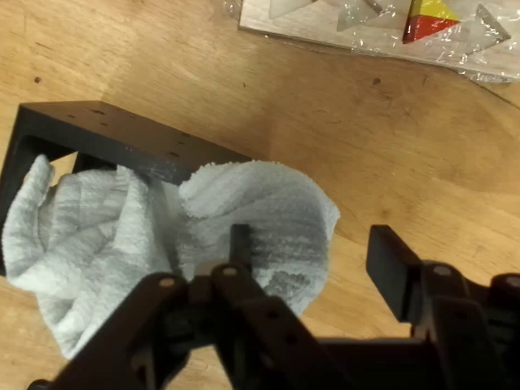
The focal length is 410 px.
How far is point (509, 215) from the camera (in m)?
0.343
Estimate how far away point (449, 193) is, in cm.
33.5
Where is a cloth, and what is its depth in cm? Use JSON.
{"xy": [264, 195], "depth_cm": 17.5}
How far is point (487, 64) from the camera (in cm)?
29.7
